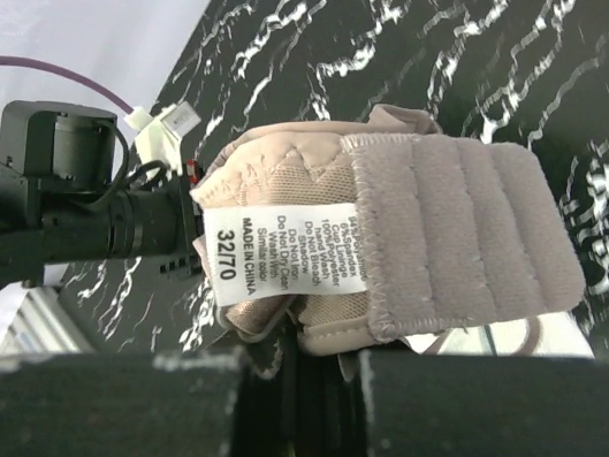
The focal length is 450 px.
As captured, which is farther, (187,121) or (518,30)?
(187,121)

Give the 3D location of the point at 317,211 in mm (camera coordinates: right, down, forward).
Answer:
(3, -3, 90)

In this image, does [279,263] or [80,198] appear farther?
[80,198]

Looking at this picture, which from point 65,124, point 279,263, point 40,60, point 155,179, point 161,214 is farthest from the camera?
point 40,60

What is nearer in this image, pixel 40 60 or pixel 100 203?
pixel 100 203

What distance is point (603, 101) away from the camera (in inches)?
13.35

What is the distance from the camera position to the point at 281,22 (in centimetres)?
50.8

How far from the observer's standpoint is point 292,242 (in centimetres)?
8.8

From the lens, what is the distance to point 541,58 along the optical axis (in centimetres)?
36.6

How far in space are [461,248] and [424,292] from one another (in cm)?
1.4

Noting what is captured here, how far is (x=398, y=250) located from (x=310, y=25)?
1.502 feet

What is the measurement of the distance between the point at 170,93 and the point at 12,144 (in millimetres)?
304

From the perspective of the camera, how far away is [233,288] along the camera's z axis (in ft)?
0.28

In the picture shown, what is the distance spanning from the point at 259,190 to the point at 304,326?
0.03 m

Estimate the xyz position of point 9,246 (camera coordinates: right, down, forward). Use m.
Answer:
(-0.187, 0.012, 0.288)

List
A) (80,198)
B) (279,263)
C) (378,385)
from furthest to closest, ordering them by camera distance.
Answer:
(80,198) → (279,263) → (378,385)

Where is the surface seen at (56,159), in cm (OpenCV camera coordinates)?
(-17.0, -4.7, 31.0)

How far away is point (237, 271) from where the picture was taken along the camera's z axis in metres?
0.09

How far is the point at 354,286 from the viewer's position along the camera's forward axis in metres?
0.09

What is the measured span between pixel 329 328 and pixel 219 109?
1.594 ft

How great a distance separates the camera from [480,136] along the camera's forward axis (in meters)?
0.38

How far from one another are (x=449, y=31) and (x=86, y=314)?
0.55 meters

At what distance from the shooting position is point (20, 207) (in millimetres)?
304
